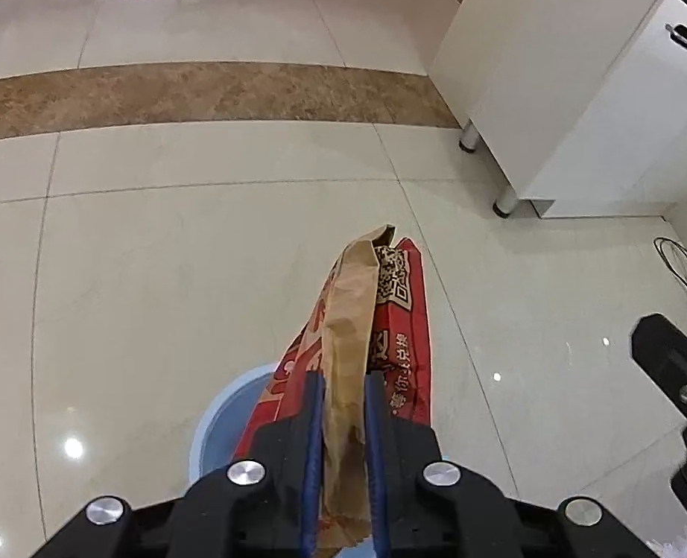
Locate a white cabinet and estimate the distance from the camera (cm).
(625,80), 71.9 cm
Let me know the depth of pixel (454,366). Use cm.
83.0
